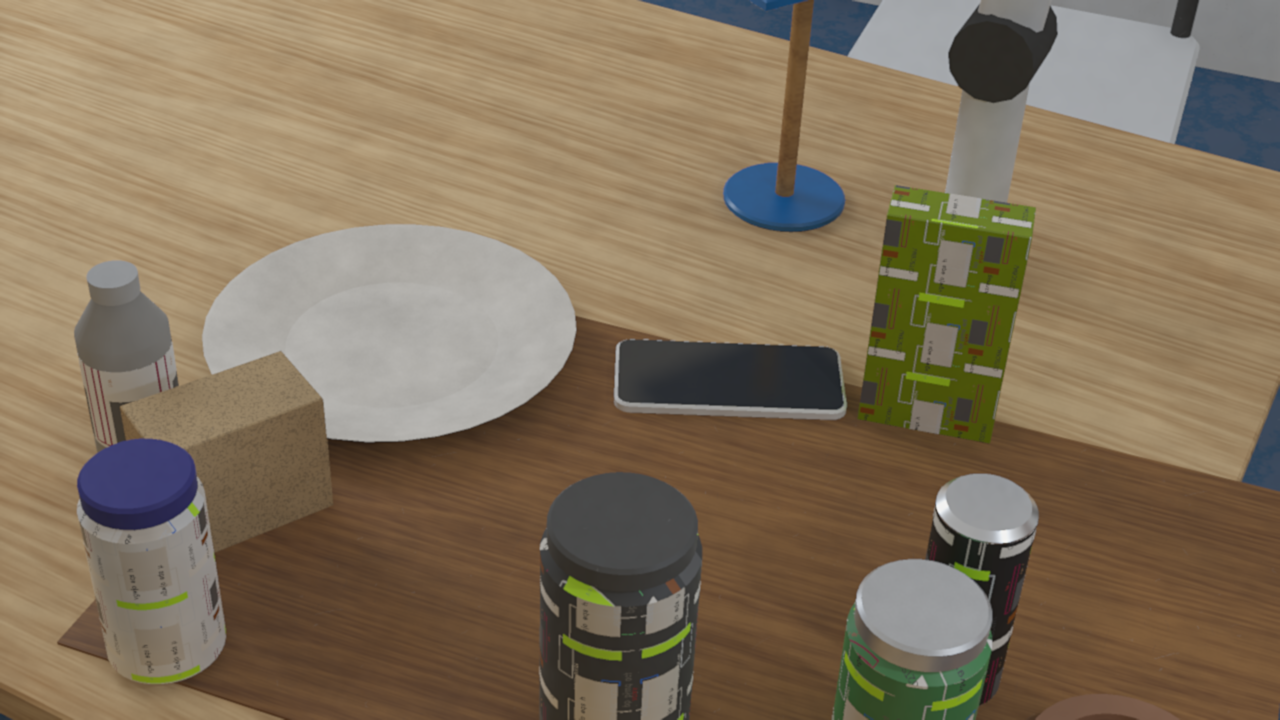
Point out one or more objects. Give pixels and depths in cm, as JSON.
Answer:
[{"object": "phone", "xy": [729, 379], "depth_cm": 118.2}, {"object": "box", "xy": [246, 444], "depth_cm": 100.9}]

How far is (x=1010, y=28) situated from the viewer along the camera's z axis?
1168 mm

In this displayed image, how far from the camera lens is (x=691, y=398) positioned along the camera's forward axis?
45.82 inches

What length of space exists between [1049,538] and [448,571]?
0.37 metres

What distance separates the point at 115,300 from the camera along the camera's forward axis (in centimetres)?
103.9

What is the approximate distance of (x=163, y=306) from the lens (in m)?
1.24

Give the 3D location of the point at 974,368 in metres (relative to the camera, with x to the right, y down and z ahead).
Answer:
(0.216, 0.005, 1.117)

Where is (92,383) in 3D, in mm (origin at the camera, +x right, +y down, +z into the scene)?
(-338, 14, 1065)

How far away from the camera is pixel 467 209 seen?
1.36 metres

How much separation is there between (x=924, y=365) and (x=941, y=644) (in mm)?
333

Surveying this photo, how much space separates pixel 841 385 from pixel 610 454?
17.2 cm

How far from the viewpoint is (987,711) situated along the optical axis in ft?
3.15

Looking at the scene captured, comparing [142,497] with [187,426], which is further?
[187,426]

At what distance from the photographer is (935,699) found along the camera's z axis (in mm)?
834

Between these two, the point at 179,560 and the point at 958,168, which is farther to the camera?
the point at 958,168

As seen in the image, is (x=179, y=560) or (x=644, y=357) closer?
(x=179, y=560)

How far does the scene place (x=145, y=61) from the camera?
154.2cm

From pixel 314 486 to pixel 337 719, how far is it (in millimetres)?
171
